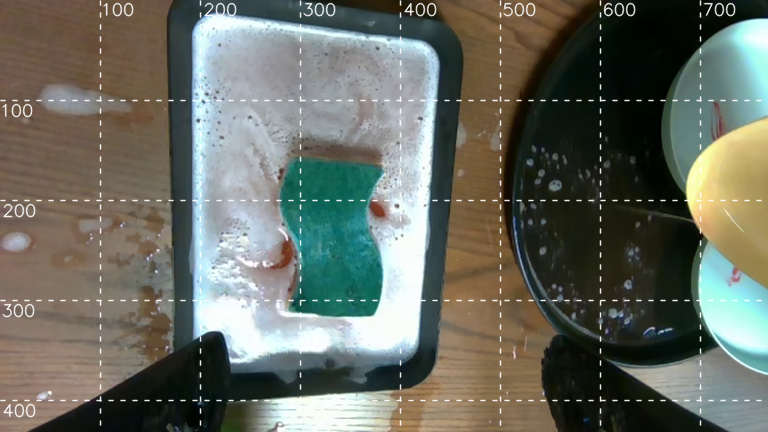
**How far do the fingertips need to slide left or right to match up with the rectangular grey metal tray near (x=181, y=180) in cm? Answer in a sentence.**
It comes to 13.5 cm left.

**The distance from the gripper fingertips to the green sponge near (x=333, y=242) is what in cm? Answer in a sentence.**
It measures 18.7 cm.

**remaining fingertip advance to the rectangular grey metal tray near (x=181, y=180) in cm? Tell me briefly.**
Around 16.8 cm to go.

